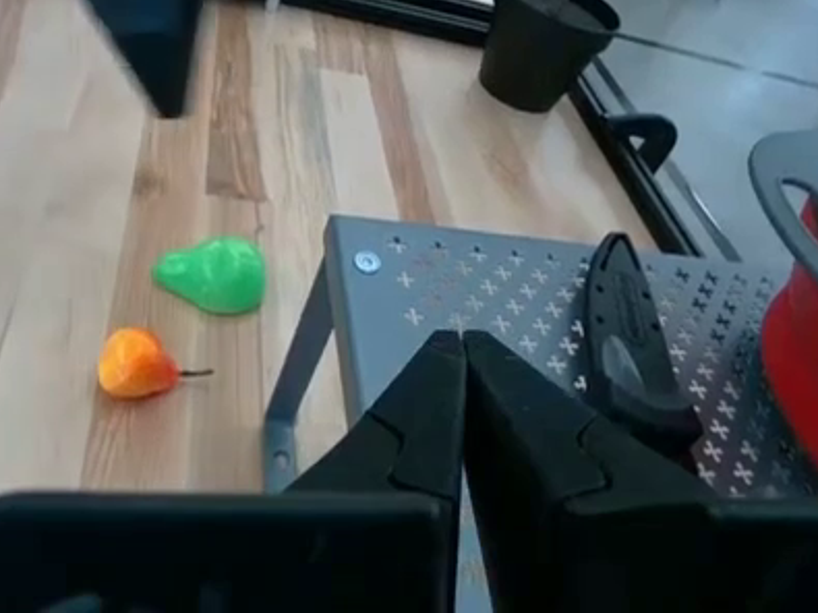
1. If the left and right halves of the photo were swapped, would the green fruit seen at (212, 272) end up in the left half?
No.
2. In photo terms, if a rope tied to the green fruit seen at (212, 272) is pulled leftwards, does the green fruit seen at (212, 272) move away from the centre or toward the centre?
Away from the centre.
